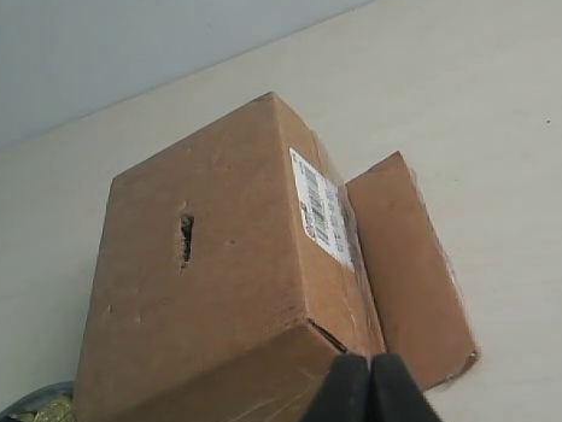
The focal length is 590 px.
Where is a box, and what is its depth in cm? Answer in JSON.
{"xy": [235, 280], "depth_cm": 29.4}
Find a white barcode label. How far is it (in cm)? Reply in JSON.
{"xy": [317, 199], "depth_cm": 34.5}
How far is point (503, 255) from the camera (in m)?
0.360
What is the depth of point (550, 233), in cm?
35.4
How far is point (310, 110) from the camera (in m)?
0.550
